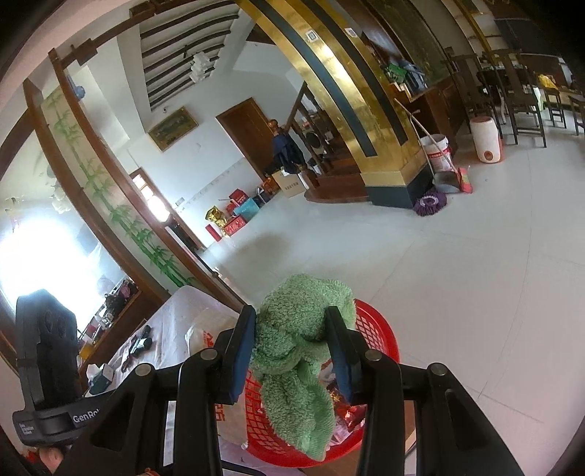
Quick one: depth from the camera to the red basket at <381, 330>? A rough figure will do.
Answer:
21cm
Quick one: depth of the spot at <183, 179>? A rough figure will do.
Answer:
400cm
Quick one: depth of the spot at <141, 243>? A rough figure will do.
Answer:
101cm
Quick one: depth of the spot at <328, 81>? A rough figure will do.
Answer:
126cm
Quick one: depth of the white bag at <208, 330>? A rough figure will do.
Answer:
20cm
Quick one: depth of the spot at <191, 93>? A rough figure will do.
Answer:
355cm
